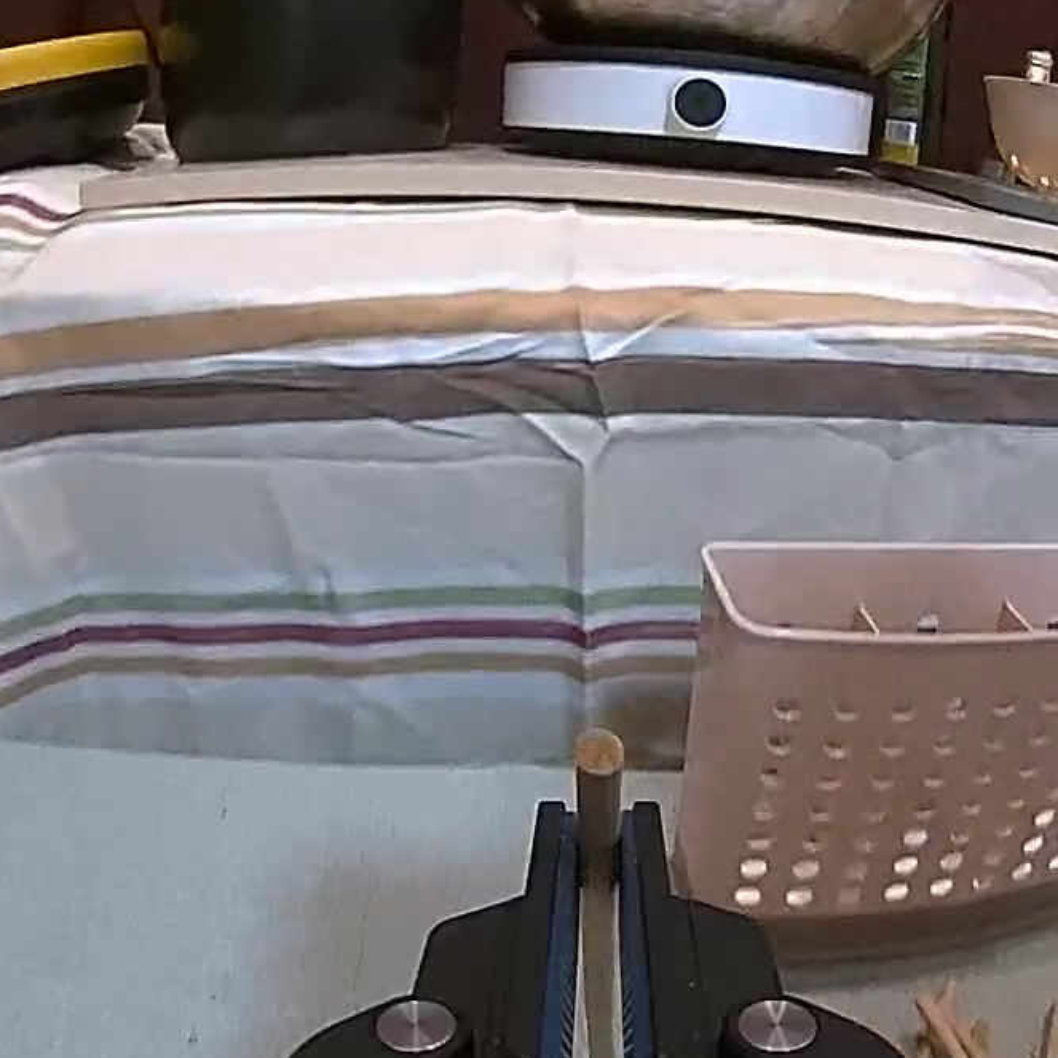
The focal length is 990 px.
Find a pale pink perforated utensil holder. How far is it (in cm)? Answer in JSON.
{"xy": [919, 776], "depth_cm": 31.7}
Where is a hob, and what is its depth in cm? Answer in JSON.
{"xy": [599, 107], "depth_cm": 54.2}
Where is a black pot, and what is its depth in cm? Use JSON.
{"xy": [313, 42], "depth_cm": 54.2}
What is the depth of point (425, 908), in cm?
37.0
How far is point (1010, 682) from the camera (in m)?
0.301
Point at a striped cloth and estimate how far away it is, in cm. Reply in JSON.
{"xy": [600, 457], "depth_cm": 48.6}
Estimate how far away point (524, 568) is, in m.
0.517
